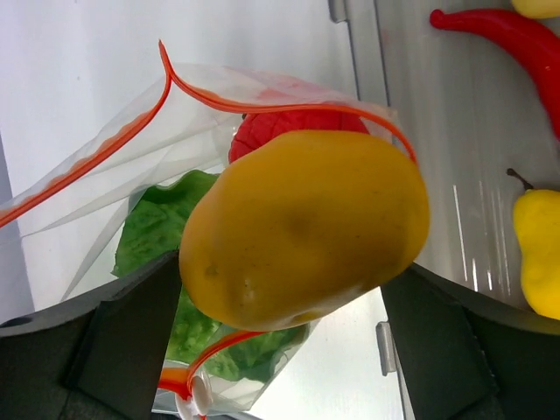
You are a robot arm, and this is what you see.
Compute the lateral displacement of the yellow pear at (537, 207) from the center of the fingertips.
right by 6.3 in
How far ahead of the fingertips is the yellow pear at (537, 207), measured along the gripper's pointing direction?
approximately 2.2 in
